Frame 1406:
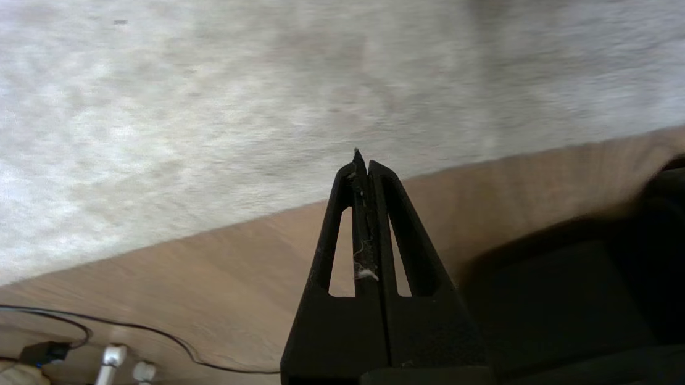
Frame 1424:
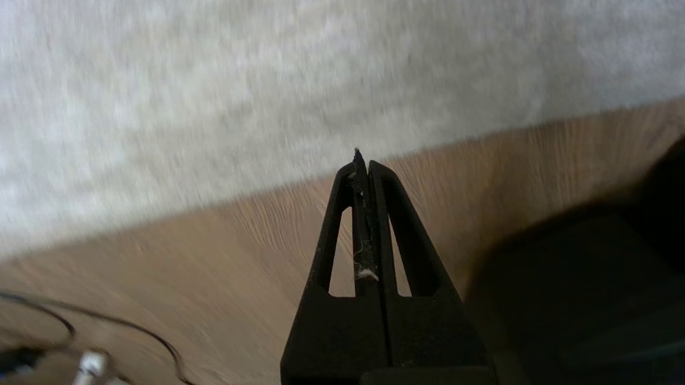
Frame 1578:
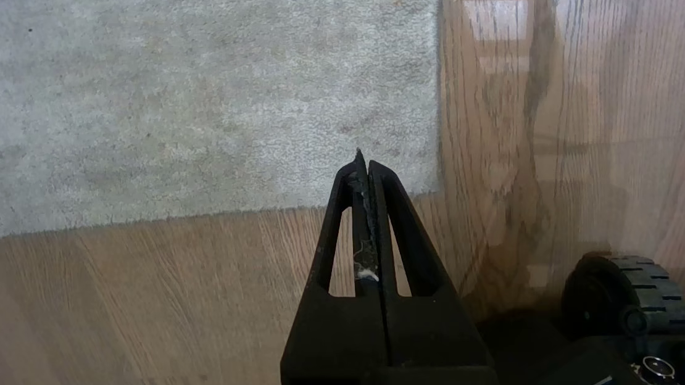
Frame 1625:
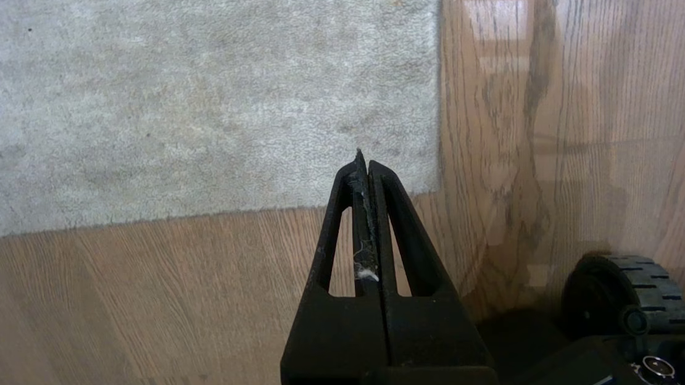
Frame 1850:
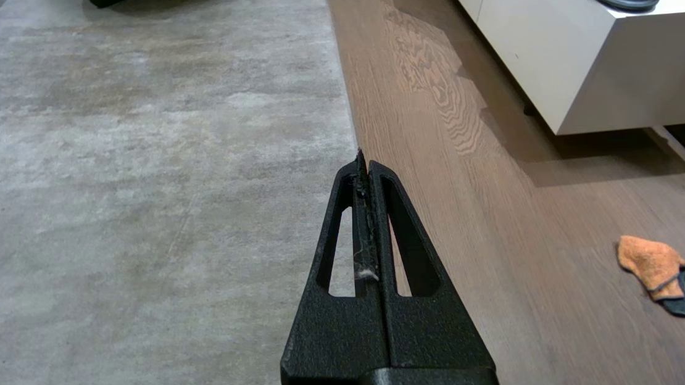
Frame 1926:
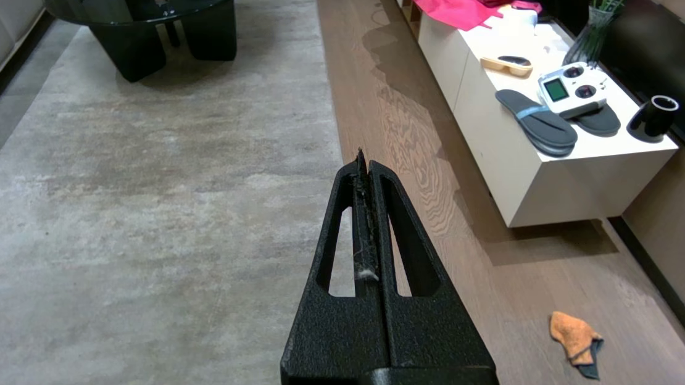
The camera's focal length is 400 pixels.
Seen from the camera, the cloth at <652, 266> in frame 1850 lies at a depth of 838mm.
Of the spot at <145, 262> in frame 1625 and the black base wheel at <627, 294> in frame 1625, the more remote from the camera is the spot at <145, 262> in frame 1625.
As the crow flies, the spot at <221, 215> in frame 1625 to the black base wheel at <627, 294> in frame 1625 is 485mm.
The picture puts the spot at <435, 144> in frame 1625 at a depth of 471mm.
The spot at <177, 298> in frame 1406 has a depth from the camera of 677mm.
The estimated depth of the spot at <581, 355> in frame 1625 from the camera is 361mm.
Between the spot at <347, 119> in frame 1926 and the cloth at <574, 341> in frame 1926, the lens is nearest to the cloth at <574, 341> in frame 1926.
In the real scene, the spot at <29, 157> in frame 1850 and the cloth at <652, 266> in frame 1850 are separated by 1566mm, point to point.
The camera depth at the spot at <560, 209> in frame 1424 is 530mm.
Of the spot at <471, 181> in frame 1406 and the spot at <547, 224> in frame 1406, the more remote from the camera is the spot at <547, 224> in frame 1406.
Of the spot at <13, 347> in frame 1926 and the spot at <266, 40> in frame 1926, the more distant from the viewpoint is the spot at <266, 40> in frame 1926.
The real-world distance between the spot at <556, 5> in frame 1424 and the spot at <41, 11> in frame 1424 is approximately 420mm.
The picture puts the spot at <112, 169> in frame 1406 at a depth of 385mm.
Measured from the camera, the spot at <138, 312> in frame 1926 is 1191mm away.
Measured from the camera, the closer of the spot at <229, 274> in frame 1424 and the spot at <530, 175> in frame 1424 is the spot at <530, 175> in frame 1424.
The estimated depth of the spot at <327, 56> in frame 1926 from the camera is 2140mm.
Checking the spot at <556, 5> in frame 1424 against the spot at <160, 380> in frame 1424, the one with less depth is the spot at <556, 5> in frame 1424.
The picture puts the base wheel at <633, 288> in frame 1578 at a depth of 441mm.
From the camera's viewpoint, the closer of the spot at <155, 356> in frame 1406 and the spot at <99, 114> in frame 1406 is the spot at <99, 114> in frame 1406.
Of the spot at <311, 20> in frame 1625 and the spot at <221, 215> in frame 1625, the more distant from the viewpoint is the spot at <221, 215> in frame 1625.
